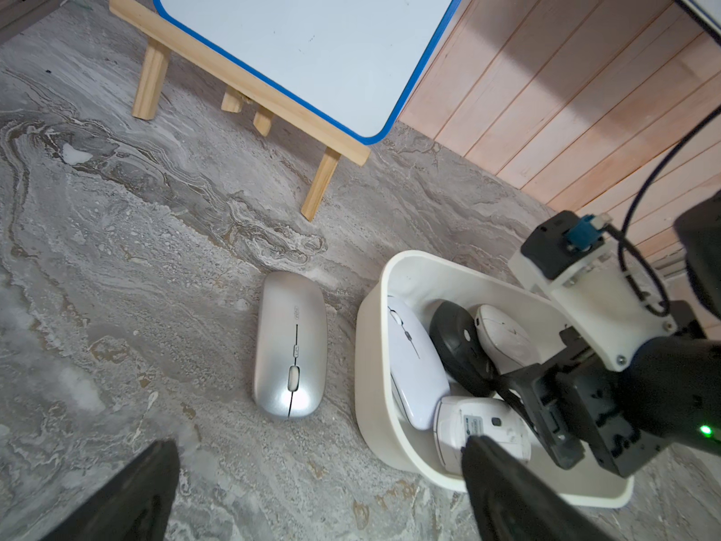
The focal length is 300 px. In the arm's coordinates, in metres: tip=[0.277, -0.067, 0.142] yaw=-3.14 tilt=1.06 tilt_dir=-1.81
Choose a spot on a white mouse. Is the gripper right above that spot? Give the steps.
White mouse: pixel (420, 382)
Where the gripper would land: (243, 462)
Error right in the image ≈ 0.133 m
Error up in the image ≈ 0.054 m
Image right, in the arm's axes = (cos(yaw), sin(yaw)) = (cos(-3.14), sin(-3.14)) = (-1.000, -0.002)
Image up, in the arm's axes = (-sin(yaw), cos(yaw)) = (0.002, -1.000)
Move = error right · image right + error up · image up = 0.133 · (-1.000, -0.002) + 0.054 · (0.002, -1.000) = (-0.133, -0.054) m
New position = tip + move = (0.277, -0.067) + (-0.133, -0.054) = (0.144, -0.121) m
Length of the move = √((-0.133)² + (-0.054)²) = 0.144 m
Lined up (within 0.02 m)? 0.144 ≥ 0.02, so no
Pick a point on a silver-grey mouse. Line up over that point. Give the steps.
Silver-grey mouse: pixel (294, 325)
Where the gripper would land: (243, 462)
Error right in the image ≈ 0.022 m
Error up in the image ≈ 0.083 m
Image right, in the arm's axes = (cos(yaw), sin(yaw)) = (cos(-3.14), sin(-3.14)) = (-1.000, -0.002)
Image up, in the arm's axes = (-sin(yaw), cos(yaw)) = (0.002, -1.000)
Move = error right · image right + error up · image up = 0.022 · (-1.000, -0.002) + 0.083 · (0.002, -1.000) = (-0.022, -0.083) m
New position = tip + move = (0.277, -0.067) + (-0.022, -0.083) = (0.255, -0.150) m
Length of the move = √((-0.022)² + (-0.083)²) = 0.086 m
Lined up to begin with (within 0.02 m)? 0.086 ≥ 0.02, so no
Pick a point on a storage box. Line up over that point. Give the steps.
Storage box: pixel (423, 278)
Where the gripper would land: (243, 462)
Error right in the image ≈ 0.139 m
Error up in the image ≈ 0.138 m
Image right, in the arm's axes = (cos(yaw), sin(yaw)) = (cos(-3.14), sin(-3.14)) = (-1.000, -0.002)
Image up, in the arm's axes = (-sin(yaw), cos(yaw)) = (0.002, -1.000)
Move = error right · image right + error up · image up = 0.139 · (-1.000, -0.002) + 0.138 · (0.002, -1.000) = (-0.139, -0.138) m
New position = tip + move = (0.277, -0.067) + (-0.139, -0.138) = (0.138, -0.205) m
Length of the move = √((-0.139)² + (-0.138)²) = 0.196 m
Lined up to begin with (within 0.02 m)? 0.196 ≥ 0.02, so no
